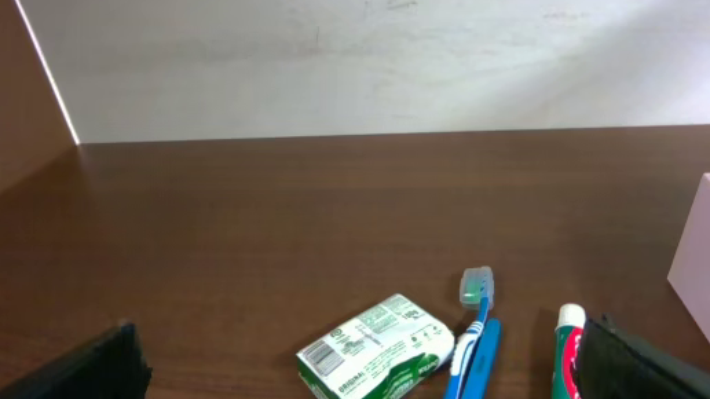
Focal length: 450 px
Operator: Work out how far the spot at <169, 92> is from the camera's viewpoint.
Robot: approx. 651 millimeters
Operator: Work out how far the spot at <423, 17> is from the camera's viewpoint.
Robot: approx. 546 millimeters
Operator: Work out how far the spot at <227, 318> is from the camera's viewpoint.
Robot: approx. 350 millimeters
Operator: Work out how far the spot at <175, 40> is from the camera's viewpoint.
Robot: approx. 610 millimeters
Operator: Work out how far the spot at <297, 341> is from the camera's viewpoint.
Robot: approx. 322 millimeters
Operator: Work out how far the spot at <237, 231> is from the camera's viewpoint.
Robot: approx. 454 millimeters
